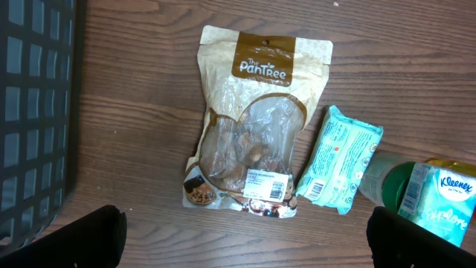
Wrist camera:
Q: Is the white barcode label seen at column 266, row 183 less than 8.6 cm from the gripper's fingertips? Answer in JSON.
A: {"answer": false}
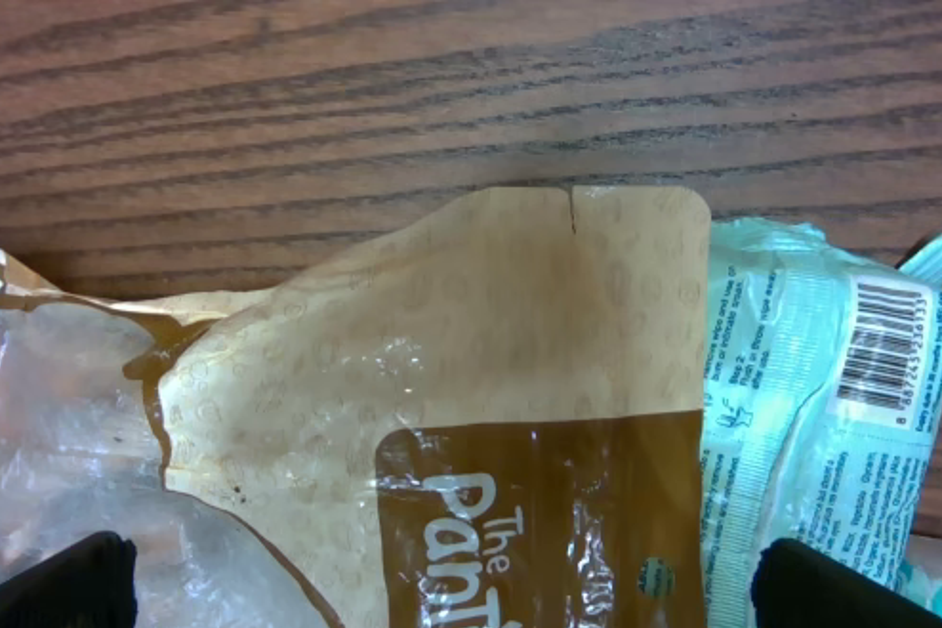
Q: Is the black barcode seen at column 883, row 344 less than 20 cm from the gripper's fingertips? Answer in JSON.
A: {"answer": true}
